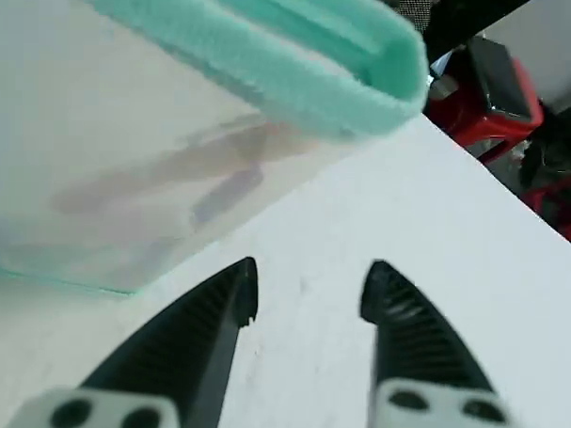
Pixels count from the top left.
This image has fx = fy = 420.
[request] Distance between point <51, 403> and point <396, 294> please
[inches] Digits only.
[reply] 3.3
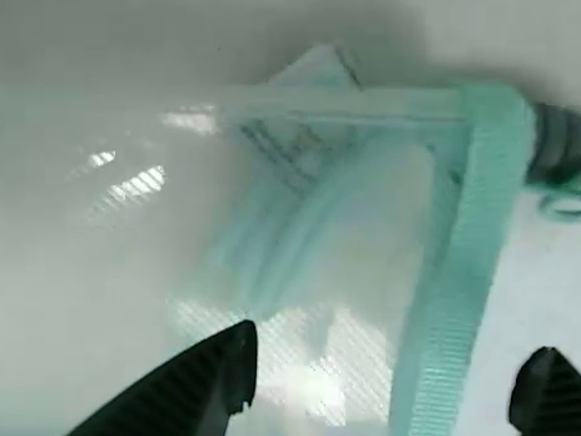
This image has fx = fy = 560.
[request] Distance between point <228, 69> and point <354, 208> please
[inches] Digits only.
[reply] 1.8
